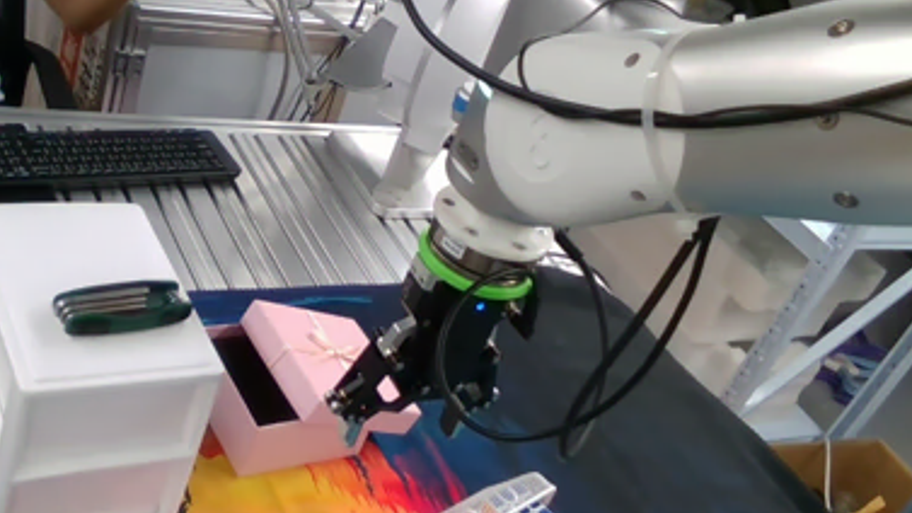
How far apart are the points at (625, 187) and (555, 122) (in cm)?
4.8
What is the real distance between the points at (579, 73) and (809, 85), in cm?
11.4
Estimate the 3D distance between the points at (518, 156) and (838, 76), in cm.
16.5
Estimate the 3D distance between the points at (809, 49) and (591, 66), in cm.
10.4
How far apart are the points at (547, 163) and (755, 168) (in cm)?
10.7
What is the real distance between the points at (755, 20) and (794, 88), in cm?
5.3
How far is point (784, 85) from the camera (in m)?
0.45
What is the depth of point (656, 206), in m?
0.53
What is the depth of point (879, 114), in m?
0.42
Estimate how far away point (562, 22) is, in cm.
65.3
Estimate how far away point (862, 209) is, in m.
0.45
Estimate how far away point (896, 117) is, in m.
0.42
